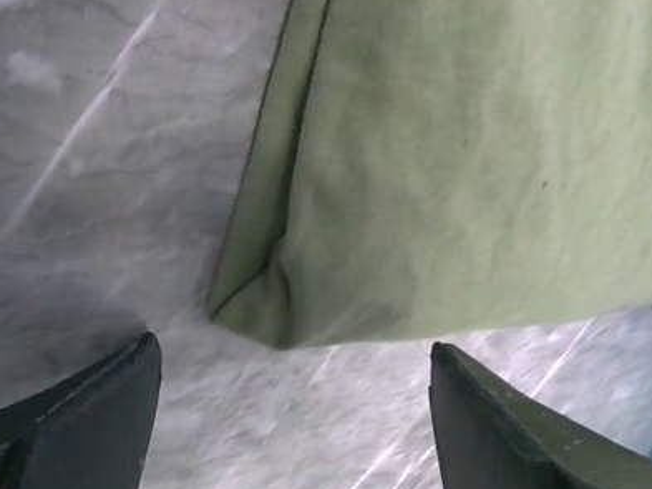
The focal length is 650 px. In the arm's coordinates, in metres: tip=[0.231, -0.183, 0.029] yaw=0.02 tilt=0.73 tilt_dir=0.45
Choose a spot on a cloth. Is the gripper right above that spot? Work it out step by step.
Cloth: pixel (530, 68)
Spot straight below the gripper: (259, 326)
Gap right in the image ≈ 0.066 m
Gap up in the image ≈ 0.055 m
Image right, in the arm's axes = (cos(yaw), sin(yaw)) = (cos(0.02), sin(0.02)) = (1.000, 0.020)
Image up, in the arm's axes = (-sin(yaw), cos(yaw)) = (-0.020, 1.000)
Move = gap right × image right + gap up × image up = 0.066 × (1.000, 0.020) + 0.055 × (-0.020, 1.000) = (0.065, 0.056) m
Goal = tip + move = (0.231, -0.183) + (0.065, 0.056) = (0.296, -0.127) m
Distance to move = √(0.065² + 0.056²) = 0.086 m
Lined up (within 0.02 m)? 0.086 ≥ 0.02, so no
